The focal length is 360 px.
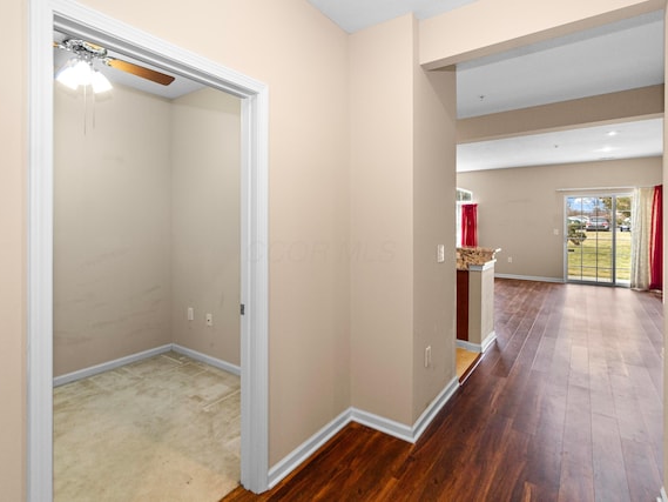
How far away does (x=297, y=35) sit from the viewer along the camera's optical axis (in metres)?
2.05

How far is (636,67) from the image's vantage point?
10.7ft

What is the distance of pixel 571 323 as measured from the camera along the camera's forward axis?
16.9 feet

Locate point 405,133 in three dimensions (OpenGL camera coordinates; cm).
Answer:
(44, 72, -226)

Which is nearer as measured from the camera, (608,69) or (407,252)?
(407,252)

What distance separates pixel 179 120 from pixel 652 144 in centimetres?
757

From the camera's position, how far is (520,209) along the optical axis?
29.9 feet

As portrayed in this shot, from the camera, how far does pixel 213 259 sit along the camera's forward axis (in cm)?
342

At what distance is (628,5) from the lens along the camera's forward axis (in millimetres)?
1770

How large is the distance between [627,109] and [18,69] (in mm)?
4891

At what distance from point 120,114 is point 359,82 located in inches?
90.1

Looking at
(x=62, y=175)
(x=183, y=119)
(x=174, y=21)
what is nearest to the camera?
(x=174, y=21)

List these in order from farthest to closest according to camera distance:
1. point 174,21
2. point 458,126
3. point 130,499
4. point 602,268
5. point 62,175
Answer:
point 602,268 > point 458,126 > point 62,175 > point 130,499 > point 174,21

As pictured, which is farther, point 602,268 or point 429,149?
point 602,268

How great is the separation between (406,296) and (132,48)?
1868 mm

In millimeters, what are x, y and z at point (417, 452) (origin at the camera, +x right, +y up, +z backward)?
(498, -1209, -2218)

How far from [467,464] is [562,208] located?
27.2 ft

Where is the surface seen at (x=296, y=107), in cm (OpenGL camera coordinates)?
(-21, 81, -206)

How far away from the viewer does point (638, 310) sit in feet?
19.6

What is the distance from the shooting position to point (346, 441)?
2315 millimetres

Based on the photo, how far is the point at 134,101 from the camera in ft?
11.0

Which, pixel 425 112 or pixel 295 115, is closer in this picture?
pixel 295 115

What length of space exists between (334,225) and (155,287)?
2.27 m
